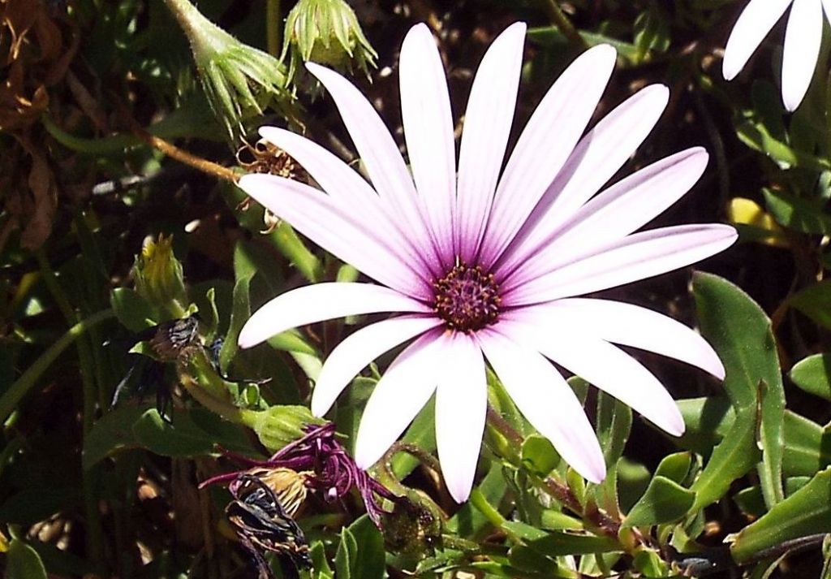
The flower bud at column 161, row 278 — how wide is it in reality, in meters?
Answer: 0.007m.
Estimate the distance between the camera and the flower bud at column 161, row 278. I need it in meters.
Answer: 0.240m.
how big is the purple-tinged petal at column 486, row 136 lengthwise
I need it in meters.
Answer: 0.030m.
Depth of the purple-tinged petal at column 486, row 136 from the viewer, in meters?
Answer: 0.225m.
